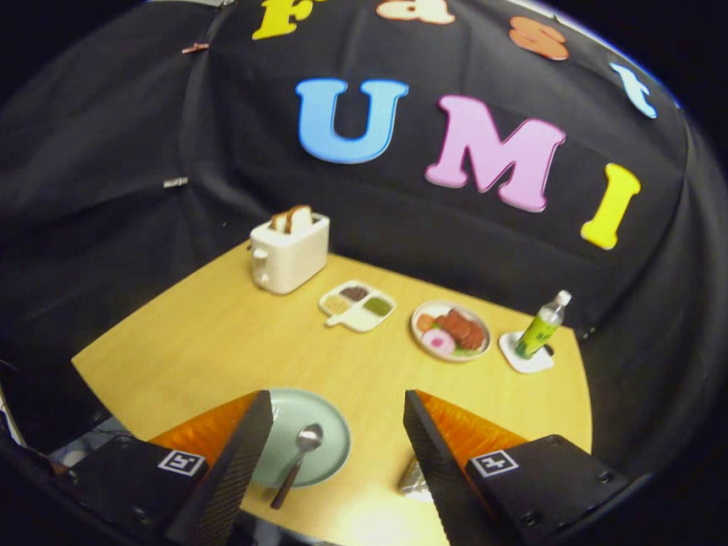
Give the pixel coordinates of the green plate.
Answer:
(325,420)

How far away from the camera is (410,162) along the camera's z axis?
728 millimetres

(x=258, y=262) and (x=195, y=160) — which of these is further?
(x=195, y=160)

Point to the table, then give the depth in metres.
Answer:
(203, 344), 0.500 metres

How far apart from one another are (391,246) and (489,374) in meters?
0.539

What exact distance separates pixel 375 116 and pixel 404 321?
2.151 ft

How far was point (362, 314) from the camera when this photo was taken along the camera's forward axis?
2.155ft

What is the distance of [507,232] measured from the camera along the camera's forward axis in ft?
2.431

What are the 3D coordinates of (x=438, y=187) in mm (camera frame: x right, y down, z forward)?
(215, -283, 742)

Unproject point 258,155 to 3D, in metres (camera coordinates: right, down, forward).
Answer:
(-0.362, -0.481, 0.847)

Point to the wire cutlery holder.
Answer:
[413, 481]

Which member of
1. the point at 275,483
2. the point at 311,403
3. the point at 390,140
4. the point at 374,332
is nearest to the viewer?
the point at 275,483

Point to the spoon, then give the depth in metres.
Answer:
(298, 462), 0.309 metres

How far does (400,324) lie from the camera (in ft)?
2.162

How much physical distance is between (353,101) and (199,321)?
80.3cm

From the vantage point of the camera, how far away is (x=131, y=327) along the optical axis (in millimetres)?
481

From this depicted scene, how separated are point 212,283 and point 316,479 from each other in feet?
2.101

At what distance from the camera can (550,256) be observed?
723 millimetres

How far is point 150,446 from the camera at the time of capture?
55 mm

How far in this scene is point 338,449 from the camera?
13.51 inches
